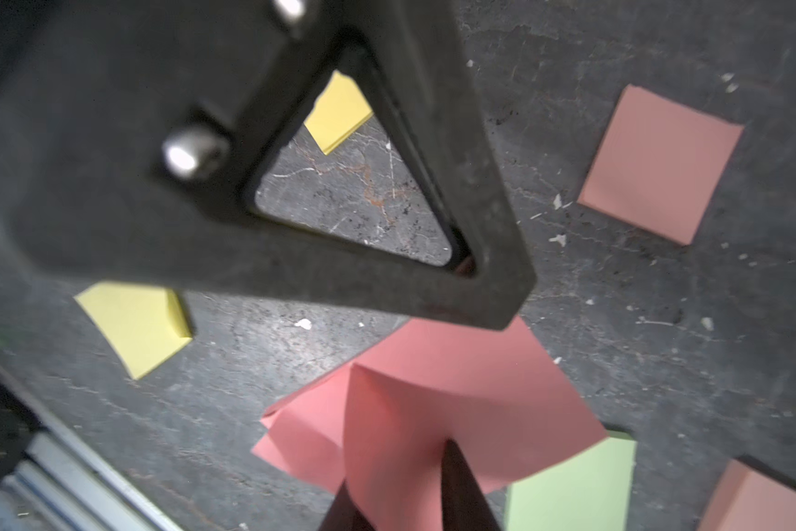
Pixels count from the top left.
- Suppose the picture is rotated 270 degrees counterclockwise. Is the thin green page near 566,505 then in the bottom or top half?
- bottom
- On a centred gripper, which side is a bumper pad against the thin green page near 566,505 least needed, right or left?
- left
